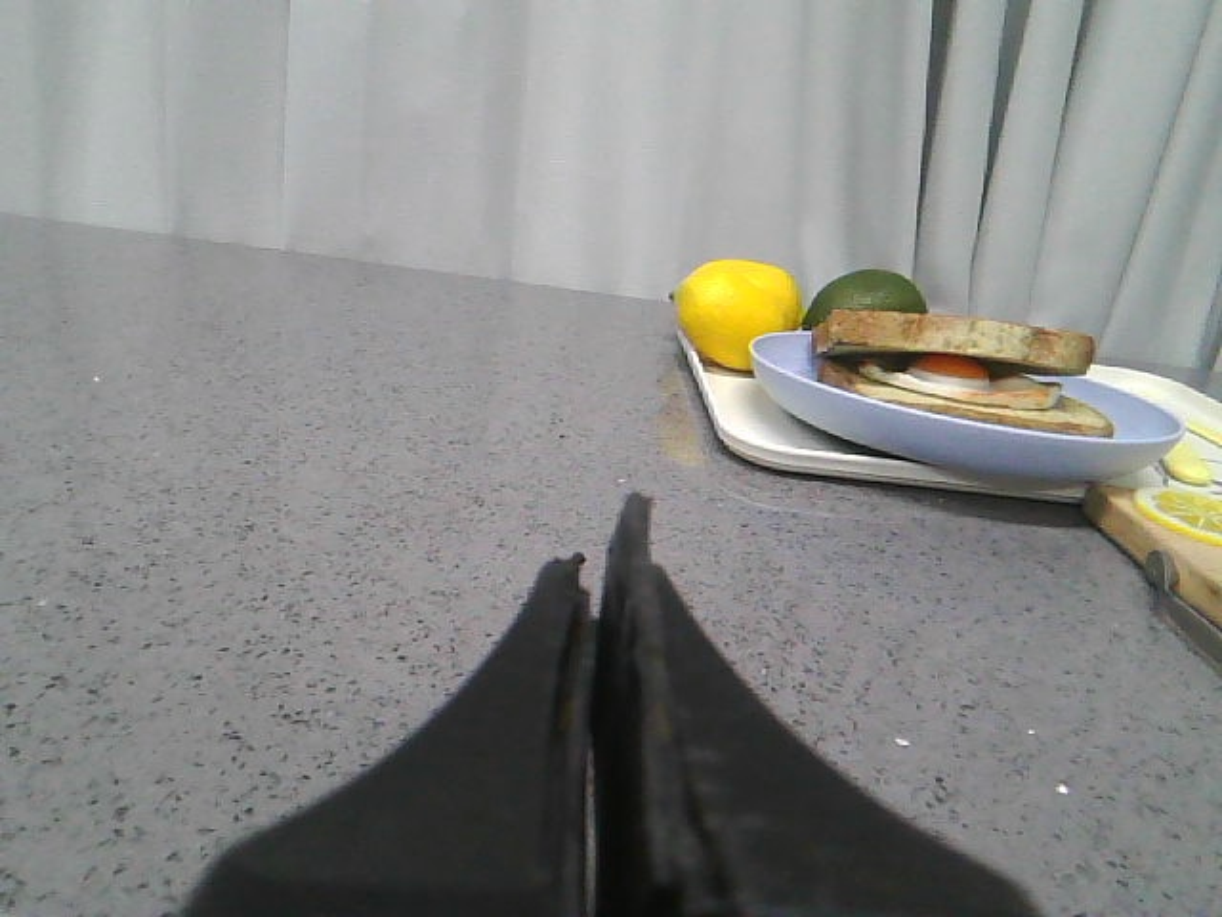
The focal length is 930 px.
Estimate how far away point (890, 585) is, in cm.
35.9
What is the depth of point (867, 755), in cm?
26.1
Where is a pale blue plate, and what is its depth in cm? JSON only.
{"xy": [974, 447], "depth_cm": 41.8}
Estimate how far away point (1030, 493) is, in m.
0.456
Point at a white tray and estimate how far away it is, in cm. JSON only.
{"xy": [736, 396], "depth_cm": 55.7}
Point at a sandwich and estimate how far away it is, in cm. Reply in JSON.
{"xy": [944, 363], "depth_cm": 49.4}
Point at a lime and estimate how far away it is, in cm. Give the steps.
Pixel: (871, 287)
Endpoints: (812, 301), (915, 288)
Apparent span = √((915 - 812)² + (301 - 288)²) = 104 px
Real span ≈ 6.9 cm
Depth = focal length · real span / apparent span = 930 · 6.9 / 104 = 61.7 cm
